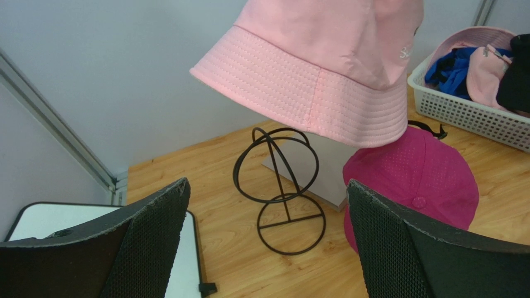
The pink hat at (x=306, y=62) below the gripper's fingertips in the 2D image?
no

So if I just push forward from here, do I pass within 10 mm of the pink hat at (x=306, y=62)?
no

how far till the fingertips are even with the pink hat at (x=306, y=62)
13 cm

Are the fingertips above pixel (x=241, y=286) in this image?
yes

